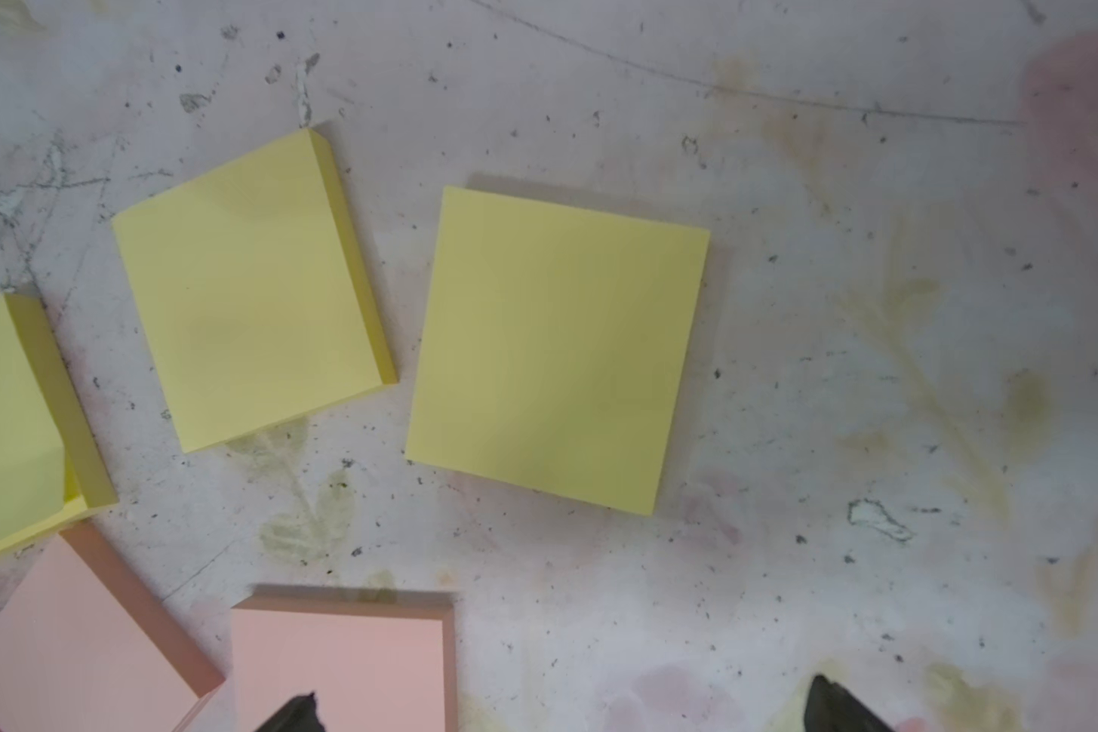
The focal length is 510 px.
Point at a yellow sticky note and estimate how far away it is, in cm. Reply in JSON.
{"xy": [565, 291], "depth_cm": 14.6}
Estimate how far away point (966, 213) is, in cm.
13.7
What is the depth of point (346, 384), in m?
0.160
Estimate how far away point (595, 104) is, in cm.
15.1
